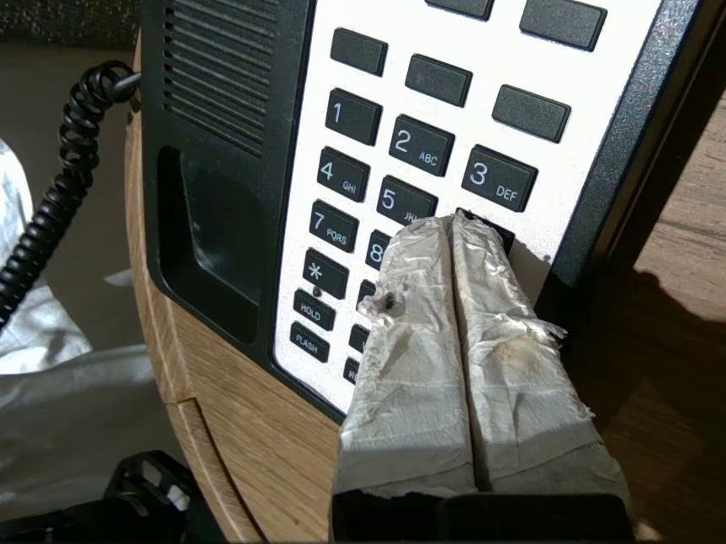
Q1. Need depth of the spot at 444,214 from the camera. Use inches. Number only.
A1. 4.8

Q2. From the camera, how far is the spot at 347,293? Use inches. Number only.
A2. 5.9

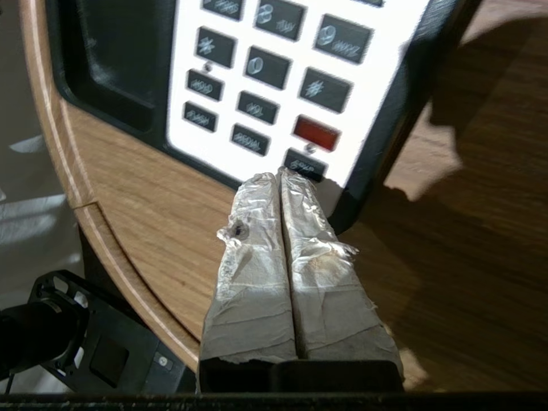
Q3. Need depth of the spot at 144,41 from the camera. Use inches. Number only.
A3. 5.5

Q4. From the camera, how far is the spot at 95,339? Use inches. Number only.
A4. 19.8

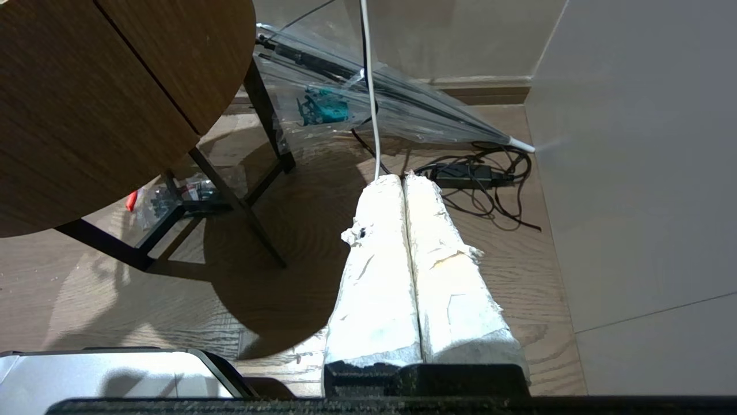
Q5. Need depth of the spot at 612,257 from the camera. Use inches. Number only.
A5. 21.1

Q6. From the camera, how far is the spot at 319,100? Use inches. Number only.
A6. 27.6

